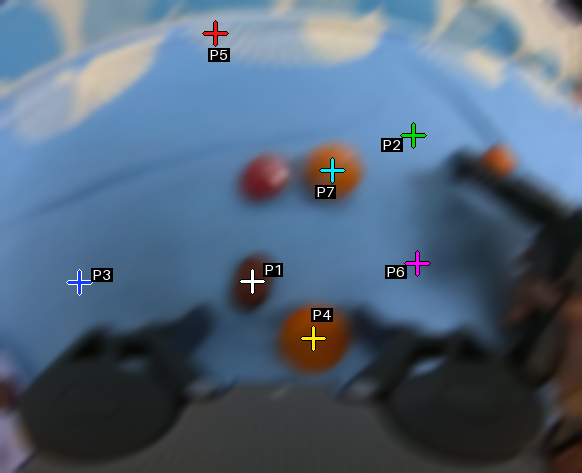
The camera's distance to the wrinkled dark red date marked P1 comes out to 15.0 centimeters.
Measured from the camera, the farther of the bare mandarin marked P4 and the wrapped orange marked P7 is the wrapped orange.
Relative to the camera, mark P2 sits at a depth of 21.2 centimeters.
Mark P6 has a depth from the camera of 16.6 centimeters.
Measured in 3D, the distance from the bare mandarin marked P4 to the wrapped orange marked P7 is 10.1 centimeters.
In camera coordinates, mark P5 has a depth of 25.4 centimeters.
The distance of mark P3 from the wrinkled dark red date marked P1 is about 12.7 centimeters.
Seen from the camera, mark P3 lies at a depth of 15.1 centimeters.
